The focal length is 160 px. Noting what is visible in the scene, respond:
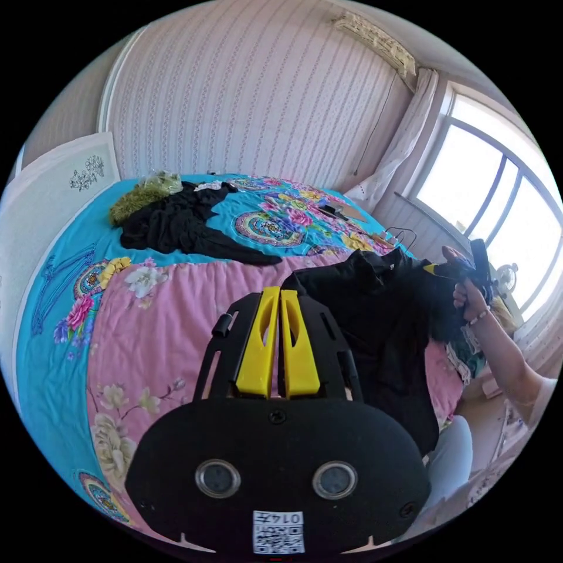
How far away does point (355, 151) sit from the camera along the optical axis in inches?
62.29

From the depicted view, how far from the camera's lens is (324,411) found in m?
0.05

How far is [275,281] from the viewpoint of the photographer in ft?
1.90

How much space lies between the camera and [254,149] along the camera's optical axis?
4.348 ft

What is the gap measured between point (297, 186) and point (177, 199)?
1.26m

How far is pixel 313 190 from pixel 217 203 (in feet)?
3.83

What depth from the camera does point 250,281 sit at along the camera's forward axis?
1.824 feet

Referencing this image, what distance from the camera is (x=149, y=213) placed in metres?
0.59

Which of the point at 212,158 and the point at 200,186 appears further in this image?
the point at 212,158

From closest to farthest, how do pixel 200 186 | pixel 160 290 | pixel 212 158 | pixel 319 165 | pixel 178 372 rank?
pixel 178 372 < pixel 160 290 < pixel 200 186 < pixel 212 158 < pixel 319 165

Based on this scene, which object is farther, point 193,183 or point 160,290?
point 193,183

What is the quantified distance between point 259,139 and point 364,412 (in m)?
1.96

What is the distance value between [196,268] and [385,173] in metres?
2.47

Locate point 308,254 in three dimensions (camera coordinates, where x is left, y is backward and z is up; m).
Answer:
(-0.114, -0.775, 0.158)

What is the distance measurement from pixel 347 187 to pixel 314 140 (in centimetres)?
86.8

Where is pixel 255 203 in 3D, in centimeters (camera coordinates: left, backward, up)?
(19.2, -102.6, 56.9)

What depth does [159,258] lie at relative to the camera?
512mm

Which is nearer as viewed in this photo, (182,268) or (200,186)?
(182,268)

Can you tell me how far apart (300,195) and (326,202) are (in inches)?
10.75

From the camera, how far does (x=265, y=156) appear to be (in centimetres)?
142.1

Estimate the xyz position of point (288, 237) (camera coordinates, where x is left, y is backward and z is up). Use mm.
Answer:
(-24, -830, 258)

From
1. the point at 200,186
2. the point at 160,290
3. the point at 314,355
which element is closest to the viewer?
the point at 314,355

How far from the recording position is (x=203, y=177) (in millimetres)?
1227
